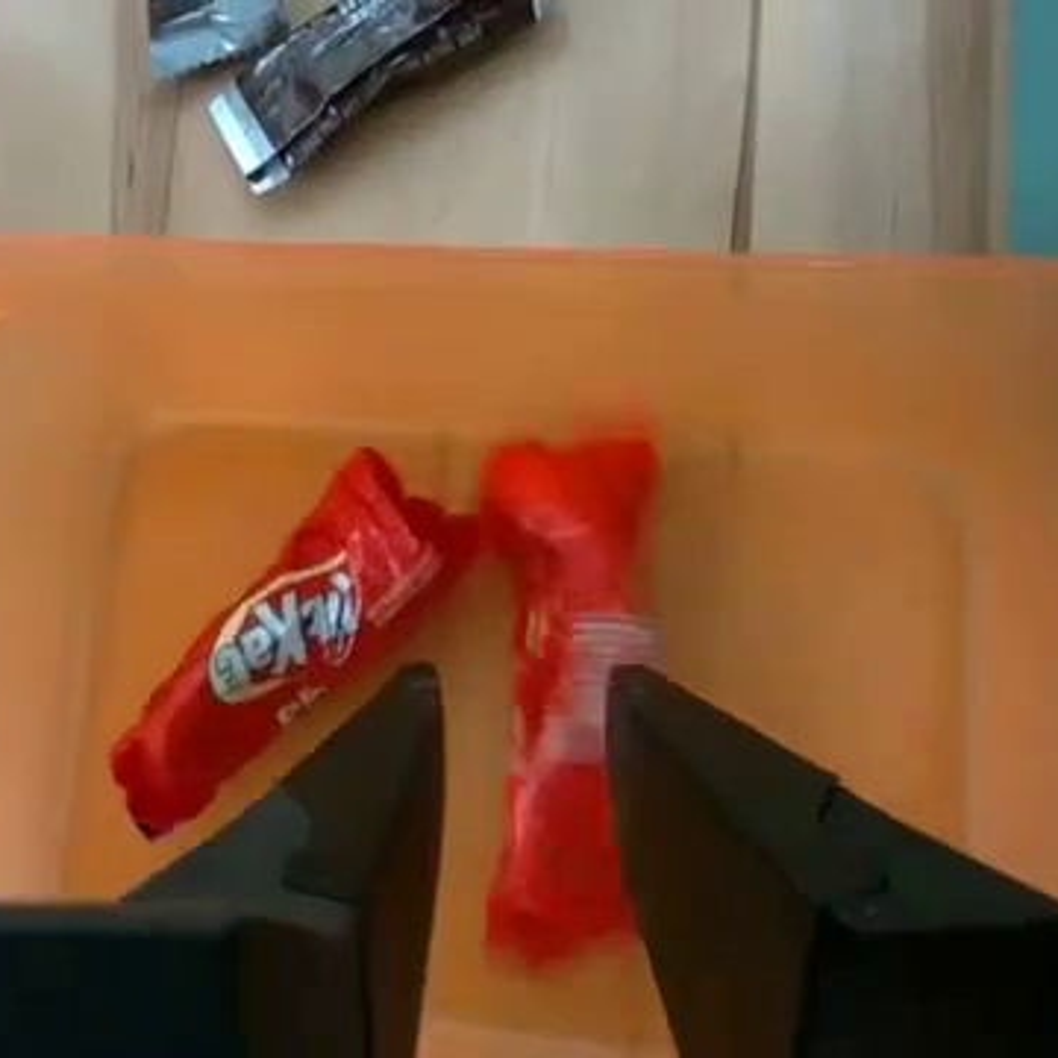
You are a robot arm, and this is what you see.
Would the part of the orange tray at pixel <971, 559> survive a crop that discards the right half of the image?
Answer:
no
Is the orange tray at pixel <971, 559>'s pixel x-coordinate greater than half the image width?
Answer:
yes
